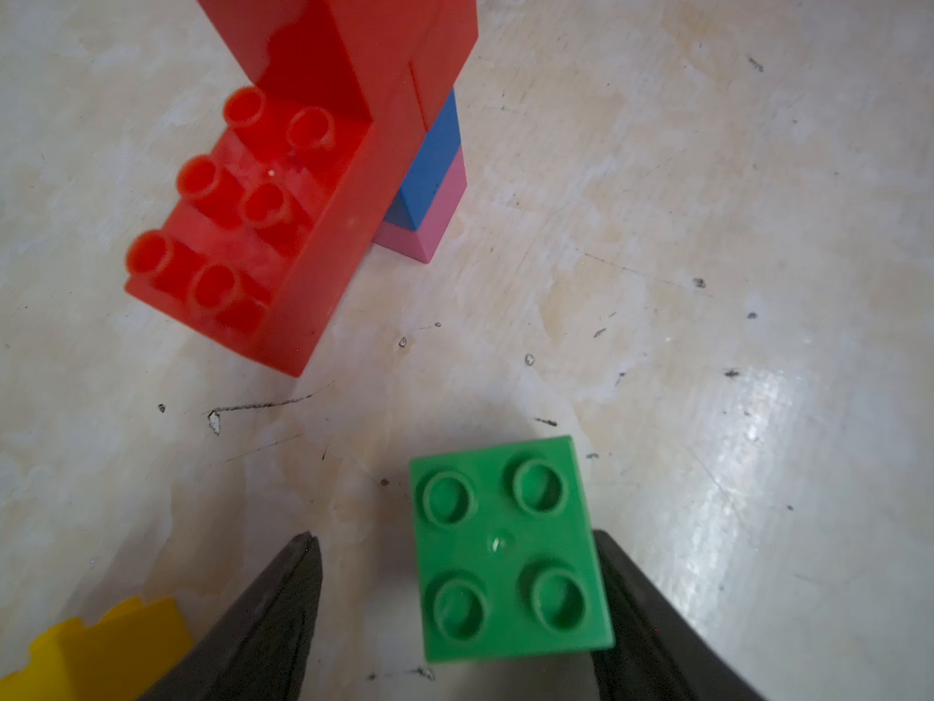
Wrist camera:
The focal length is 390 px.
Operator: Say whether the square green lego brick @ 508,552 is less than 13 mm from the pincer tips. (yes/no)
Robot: No.
